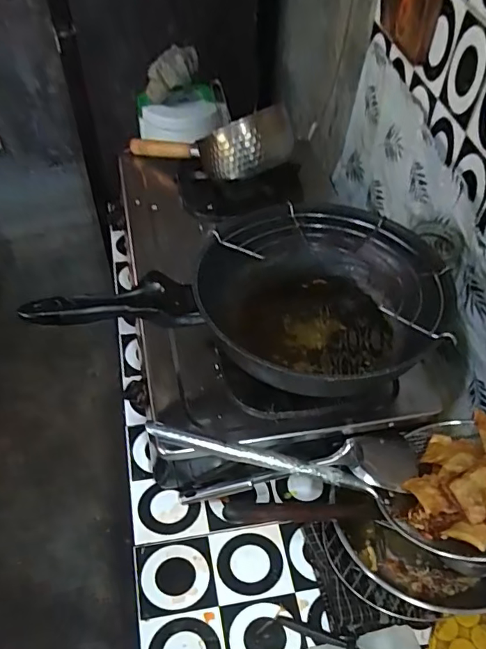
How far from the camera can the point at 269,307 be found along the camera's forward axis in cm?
75.4

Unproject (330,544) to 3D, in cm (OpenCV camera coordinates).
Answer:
(11.1, 28.3, 54.2)

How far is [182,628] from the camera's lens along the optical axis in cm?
49.2

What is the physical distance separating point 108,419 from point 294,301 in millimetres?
1127

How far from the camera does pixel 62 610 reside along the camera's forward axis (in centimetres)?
114.4

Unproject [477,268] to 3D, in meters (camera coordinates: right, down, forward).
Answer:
(0.302, -0.050, 0.658)

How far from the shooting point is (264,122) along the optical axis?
0.844 meters

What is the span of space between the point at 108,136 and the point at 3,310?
839 mm

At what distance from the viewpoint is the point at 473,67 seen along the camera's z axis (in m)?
0.730

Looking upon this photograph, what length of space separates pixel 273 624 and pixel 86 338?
1535 millimetres

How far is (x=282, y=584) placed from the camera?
535 millimetres

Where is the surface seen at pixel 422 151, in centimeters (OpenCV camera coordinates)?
(27.2, -22.4, 82.8)

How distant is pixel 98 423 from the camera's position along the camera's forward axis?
164.2cm

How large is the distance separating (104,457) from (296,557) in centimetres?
111.4

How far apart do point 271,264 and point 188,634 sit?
50.7 centimetres

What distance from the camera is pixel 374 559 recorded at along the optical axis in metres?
0.508

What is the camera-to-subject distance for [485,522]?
0.461 m
